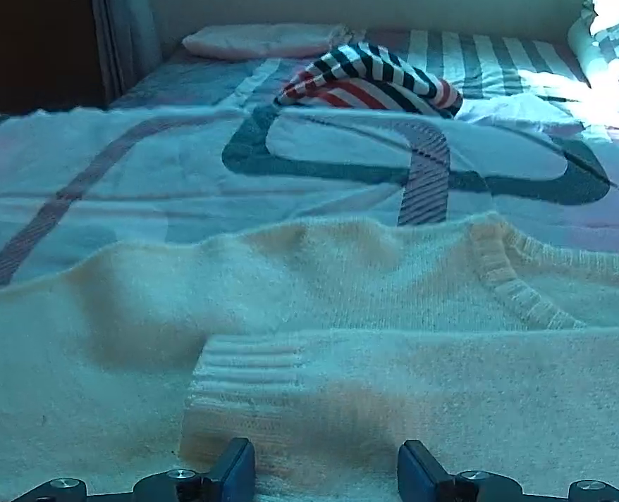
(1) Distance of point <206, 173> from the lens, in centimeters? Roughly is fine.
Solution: 33 cm
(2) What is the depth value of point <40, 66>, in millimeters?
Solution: 2010 mm
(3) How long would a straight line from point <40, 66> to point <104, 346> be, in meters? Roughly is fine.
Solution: 2.28 m
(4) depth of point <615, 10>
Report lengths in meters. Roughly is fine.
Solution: 1.18 m
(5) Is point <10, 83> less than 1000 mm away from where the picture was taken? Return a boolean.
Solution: false
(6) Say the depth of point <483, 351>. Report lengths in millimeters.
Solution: 183 mm
